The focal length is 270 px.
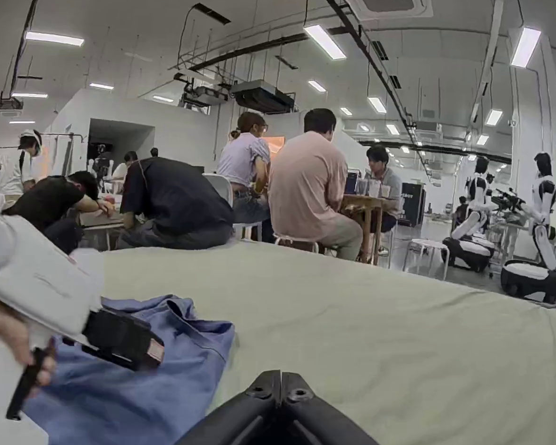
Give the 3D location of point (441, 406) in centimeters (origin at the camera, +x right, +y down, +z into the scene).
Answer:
(21.5, 23.5, 25.0)

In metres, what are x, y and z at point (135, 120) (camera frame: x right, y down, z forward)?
(-3.624, -2.708, 6.052)

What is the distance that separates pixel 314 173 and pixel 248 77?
6982 millimetres

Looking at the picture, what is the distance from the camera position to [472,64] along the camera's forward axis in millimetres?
4758

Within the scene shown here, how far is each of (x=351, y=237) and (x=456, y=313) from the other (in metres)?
1.222

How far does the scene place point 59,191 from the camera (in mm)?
1244

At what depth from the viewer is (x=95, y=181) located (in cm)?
151.9

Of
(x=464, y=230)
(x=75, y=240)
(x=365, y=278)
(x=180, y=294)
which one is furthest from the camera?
(x=464, y=230)

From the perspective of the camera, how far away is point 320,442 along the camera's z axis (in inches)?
2.34

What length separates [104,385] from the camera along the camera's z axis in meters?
0.239

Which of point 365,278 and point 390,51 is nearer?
point 365,278

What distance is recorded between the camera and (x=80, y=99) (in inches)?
197.15

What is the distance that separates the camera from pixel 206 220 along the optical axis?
3.641 feet

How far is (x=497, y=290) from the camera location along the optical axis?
7.114ft

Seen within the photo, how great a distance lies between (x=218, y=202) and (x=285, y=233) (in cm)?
52.8

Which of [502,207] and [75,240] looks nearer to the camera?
[75,240]

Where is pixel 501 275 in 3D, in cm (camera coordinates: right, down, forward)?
(241.1, 49.4, 219.2)

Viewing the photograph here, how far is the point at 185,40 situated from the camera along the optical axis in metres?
5.877

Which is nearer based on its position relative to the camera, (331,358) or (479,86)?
(331,358)

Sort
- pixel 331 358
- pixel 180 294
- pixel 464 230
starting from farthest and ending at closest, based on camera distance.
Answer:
pixel 464 230 > pixel 180 294 > pixel 331 358

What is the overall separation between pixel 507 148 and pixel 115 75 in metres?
10.628

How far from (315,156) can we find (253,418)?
1.477m

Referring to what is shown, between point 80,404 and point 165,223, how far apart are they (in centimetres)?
88.6
